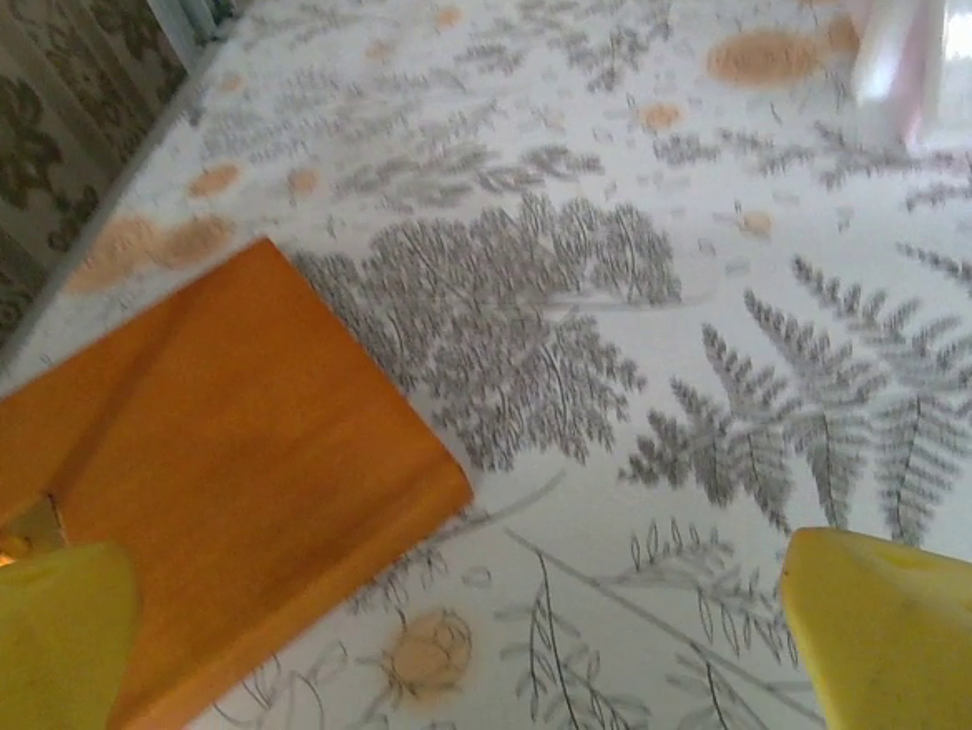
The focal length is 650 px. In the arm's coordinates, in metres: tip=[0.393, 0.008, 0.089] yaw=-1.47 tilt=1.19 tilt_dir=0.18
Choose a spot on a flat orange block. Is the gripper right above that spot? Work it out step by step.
Flat orange block: pixel (193, 481)
Going straight down, the gripper lands at: (515, 682)
Gap right in the picture ≈ -0.080 m
Gap up in the picture ≈ 0.047 m
Picture right, in the arm's axes = (cos(yaw), sin(yaw)) = (cos(-1.47), sin(-1.47)) = (0.101, -0.995)
Picture up, in the arm's axes = (-sin(yaw), cos(yaw)) = (0.995, 0.101)
Move = gap right * picture right + gap up * picture up = -0.080 * (0.101, -0.995) + 0.047 * (0.995, 0.101) = (0.039, 0.084) m
Goal = tip + move = (0.393, 0.008) + (0.039, 0.084) = (0.432, 0.092) m
Distance to move = sqrt(0.039^2 + 0.084^2) = 0.093 m
Lined up (within 0.02 m)? 0.093 >= 0.02, so no
